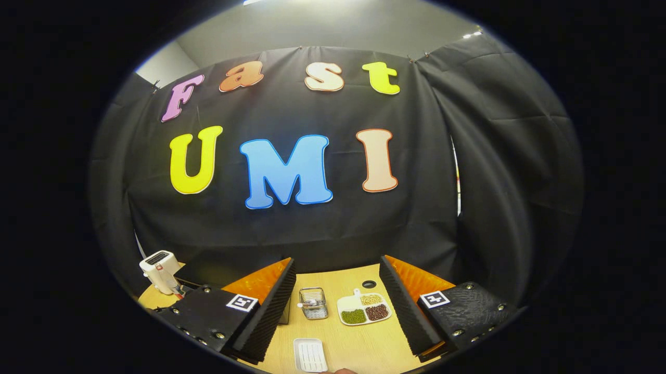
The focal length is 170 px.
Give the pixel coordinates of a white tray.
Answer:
[309, 355]

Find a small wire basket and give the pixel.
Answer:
(312, 303)

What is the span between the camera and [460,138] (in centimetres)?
58.3

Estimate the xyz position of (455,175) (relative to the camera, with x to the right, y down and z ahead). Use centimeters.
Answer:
(60.0, -8.6, 66.5)

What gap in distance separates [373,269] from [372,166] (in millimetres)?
509

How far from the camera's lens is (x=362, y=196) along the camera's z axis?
26.75 inches

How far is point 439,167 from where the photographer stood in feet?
2.233

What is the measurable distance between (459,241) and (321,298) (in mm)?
731

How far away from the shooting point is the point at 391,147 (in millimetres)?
693

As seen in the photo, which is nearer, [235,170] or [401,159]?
[235,170]

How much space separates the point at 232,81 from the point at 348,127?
2.074 ft

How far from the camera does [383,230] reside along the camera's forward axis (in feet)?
2.307

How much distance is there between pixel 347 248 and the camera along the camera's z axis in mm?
677

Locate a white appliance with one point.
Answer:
(158,269)

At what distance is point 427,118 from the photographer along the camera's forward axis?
2.226 ft

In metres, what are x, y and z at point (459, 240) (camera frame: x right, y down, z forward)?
(0.650, 0.294, 0.648)

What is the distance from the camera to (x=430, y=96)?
2.163 feet

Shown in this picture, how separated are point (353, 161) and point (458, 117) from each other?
1.969 ft
